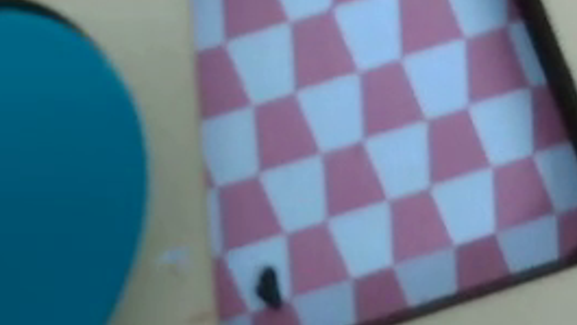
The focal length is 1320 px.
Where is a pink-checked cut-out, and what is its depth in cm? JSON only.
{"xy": [397, 169], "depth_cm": 10.8}
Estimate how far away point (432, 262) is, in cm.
10.9
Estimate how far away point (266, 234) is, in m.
0.11
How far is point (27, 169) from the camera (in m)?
0.09
